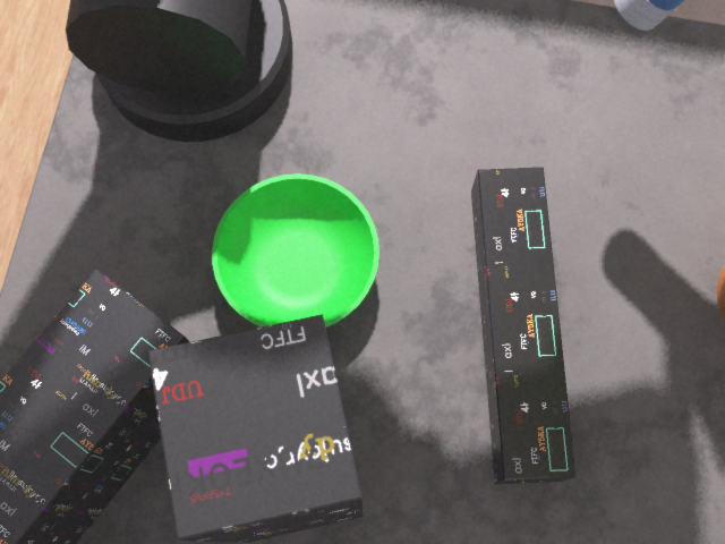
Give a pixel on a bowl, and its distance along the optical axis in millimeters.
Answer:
(295, 251), 591 millimeters

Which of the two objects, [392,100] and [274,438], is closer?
[274,438]

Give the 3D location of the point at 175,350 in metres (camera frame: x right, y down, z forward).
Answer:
(-0.071, 0.030, 0.360)

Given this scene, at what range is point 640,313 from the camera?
22.98 inches

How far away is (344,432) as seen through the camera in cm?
35.1

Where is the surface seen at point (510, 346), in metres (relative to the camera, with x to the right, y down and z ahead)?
(0.084, 0.042, 0.539)

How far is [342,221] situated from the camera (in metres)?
0.588

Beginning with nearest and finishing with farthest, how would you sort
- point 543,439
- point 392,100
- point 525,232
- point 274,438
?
1. point 274,438
2. point 543,439
3. point 525,232
4. point 392,100

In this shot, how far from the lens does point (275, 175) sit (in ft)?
2.001

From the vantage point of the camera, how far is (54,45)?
1571mm

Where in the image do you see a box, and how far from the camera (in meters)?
[521,328], 0.542 meters

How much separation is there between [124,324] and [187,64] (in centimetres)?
15.6

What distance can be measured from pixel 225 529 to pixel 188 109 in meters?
0.315

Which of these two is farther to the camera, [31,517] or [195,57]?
[195,57]

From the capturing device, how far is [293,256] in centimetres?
59.0

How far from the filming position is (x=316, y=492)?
34.5 cm

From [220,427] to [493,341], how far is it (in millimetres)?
229

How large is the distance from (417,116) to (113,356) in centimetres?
26.1

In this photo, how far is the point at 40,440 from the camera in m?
0.465
